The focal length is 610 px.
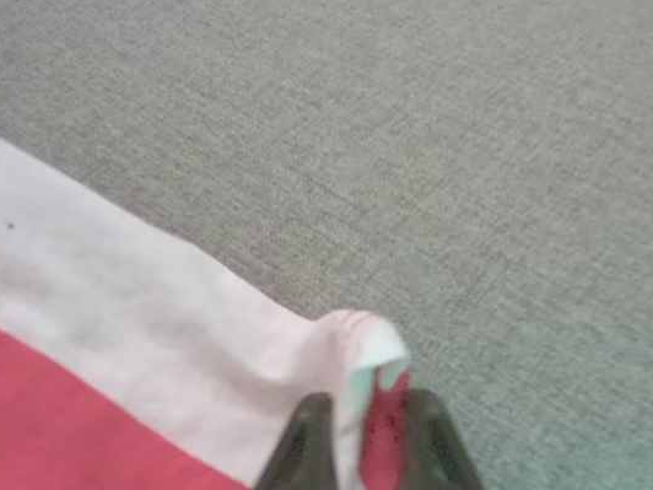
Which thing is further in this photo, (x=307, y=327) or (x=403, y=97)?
(x=403, y=97)

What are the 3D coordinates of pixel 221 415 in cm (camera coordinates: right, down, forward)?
(-1.8, 2.9, 10.0)

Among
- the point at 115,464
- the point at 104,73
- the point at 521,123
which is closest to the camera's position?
the point at 115,464

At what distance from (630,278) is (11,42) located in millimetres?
178

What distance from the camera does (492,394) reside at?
9.9cm

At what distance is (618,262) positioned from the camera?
11.7cm

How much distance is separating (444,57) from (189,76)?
0.067 metres

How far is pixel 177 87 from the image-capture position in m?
0.168

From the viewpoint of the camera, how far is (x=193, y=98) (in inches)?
6.47

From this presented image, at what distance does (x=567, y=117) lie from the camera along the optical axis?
0.490 ft

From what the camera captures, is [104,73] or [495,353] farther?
[104,73]

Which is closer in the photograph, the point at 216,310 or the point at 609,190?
the point at 216,310

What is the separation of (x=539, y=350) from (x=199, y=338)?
0.199ft

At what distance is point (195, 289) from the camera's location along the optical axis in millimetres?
113

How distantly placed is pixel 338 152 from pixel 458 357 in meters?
0.061

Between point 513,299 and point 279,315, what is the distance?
1.73 inches

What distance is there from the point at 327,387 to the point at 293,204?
0.165 feet

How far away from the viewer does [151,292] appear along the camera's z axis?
0.369 ft

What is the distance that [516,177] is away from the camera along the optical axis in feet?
0.445

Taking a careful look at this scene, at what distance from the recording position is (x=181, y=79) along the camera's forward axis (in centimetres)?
17.1

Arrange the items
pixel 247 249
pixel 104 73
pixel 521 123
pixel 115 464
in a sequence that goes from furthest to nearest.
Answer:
pixel 104 73 → pixel 521 123 → pixel 247 249 → pixel 115 464

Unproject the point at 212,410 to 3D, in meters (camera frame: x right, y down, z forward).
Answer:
(-0.019, 0.028, 0.101)

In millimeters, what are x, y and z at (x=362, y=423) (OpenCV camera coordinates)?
(6, 27, 91)
